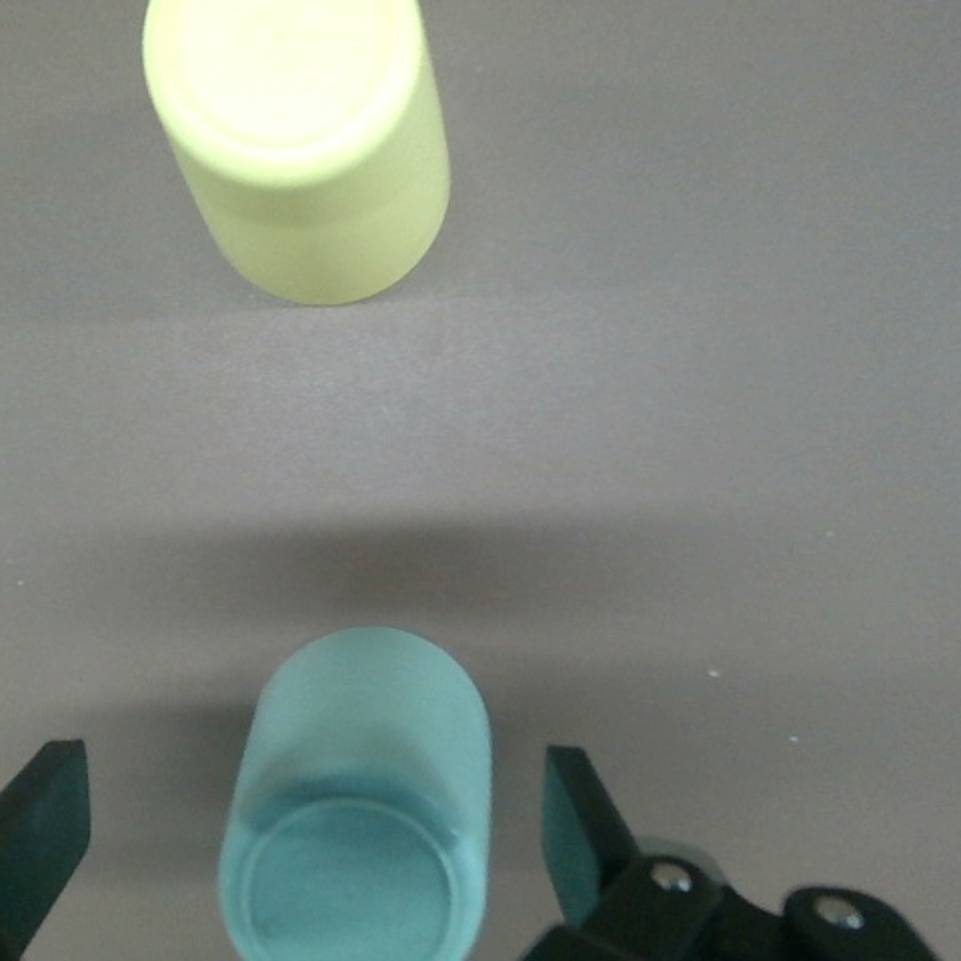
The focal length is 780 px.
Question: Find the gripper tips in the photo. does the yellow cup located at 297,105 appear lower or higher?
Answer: higher

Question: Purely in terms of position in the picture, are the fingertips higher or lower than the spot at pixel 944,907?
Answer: higher

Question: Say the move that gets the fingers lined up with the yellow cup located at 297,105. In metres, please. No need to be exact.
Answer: left: 0.00 metres, then up: 0.13 metres

